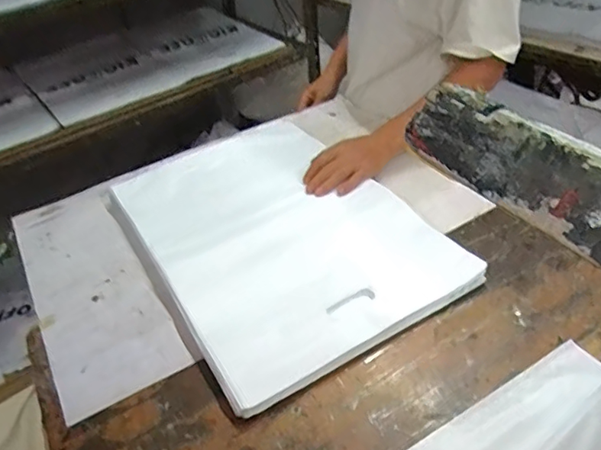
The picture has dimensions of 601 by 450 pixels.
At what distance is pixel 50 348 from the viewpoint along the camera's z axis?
66.4cm

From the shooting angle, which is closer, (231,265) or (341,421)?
(341,421)

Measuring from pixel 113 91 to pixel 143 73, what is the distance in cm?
13.8

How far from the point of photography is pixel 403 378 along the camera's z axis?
59.8 cm

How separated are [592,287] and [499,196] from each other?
1.834 ft

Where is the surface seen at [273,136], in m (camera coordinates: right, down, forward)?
(-0.049, -0.160, 0.957)

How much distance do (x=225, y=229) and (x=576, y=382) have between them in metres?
0.479

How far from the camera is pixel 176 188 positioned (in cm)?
86.9

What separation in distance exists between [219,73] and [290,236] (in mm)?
988

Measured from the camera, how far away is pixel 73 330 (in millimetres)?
678

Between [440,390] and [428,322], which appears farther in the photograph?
[428,322]

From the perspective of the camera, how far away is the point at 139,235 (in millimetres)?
778

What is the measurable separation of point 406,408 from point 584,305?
271 millimetres

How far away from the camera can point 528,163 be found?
0.674 ft

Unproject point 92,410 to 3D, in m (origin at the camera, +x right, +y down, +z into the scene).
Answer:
(-0.237, 0.211, 0.596)

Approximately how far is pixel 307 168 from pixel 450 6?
0.344m

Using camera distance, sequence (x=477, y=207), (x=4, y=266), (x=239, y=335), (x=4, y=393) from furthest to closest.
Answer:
(x=4, y=266)
(x=4, y=393)
(x=477, y=207)
(x=239, y=335)

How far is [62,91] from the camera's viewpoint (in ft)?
5.061

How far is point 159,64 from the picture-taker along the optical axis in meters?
1.771

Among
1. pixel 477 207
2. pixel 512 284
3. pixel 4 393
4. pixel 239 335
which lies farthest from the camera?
pixel 4 393

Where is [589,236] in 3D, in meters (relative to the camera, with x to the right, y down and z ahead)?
(0.100, 0.004, 0.184)

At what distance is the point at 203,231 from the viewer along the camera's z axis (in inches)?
30.33

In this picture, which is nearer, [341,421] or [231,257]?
[341,421]
